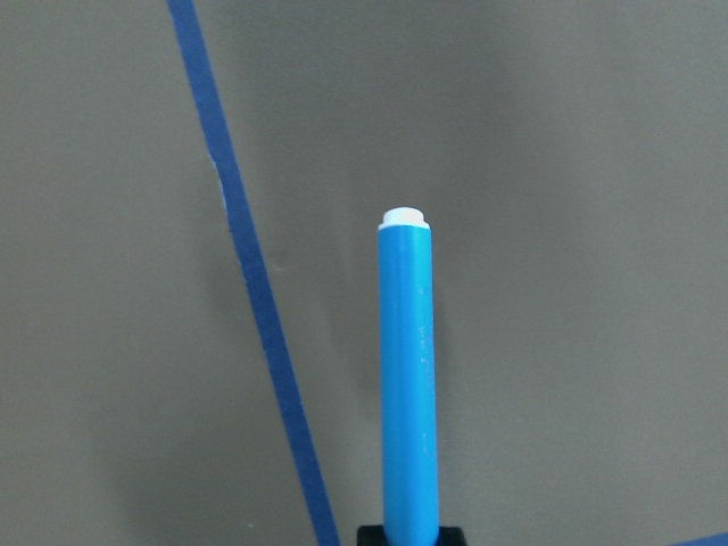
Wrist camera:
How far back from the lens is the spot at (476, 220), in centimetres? Around 23.2 centimetres.
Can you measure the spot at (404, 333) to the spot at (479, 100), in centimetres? Around 13.0 centimetres.
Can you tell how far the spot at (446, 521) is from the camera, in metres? Around 0.249 metres.
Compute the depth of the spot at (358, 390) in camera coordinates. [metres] Around 0.239 metres.
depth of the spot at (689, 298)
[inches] Around 9.4 inches.
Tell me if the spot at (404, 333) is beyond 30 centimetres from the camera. No.
